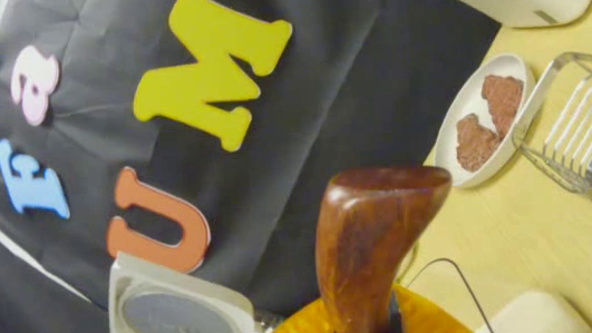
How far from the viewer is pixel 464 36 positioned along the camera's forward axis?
0.67m

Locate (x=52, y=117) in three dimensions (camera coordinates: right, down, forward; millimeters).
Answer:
(-729, -146, 867)

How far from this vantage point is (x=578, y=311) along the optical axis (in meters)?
0.18

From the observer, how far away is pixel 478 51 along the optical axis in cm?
68.0

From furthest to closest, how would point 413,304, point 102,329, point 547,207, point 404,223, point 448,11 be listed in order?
point 102,329
point 448,11
point 547,207
point 413,304
point 404,223

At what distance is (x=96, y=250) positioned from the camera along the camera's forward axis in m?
0.97

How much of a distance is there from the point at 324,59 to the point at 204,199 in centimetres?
48.7

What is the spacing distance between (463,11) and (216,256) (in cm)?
90.9

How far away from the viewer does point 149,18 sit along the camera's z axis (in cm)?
74.4

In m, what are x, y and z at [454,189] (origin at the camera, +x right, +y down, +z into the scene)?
(0.227, 0.041, 0.483)

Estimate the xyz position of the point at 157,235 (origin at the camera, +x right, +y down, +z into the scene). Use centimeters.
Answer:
(-38.8, 21.6, 92.8)

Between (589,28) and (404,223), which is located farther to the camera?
(589,28)

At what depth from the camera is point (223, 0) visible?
2.364 ft

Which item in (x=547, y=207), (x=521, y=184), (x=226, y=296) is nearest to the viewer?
(x=547, y=207)

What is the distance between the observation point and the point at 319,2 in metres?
0.70

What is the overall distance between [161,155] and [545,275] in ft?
2.78

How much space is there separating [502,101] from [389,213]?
16.27 inches

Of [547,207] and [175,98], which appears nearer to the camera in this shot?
[547,207]

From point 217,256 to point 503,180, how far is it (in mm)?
756

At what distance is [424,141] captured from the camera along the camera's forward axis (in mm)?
783

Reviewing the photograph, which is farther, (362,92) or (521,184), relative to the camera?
(362,92)

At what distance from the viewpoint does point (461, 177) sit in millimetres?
445

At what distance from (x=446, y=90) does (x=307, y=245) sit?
1.814ft
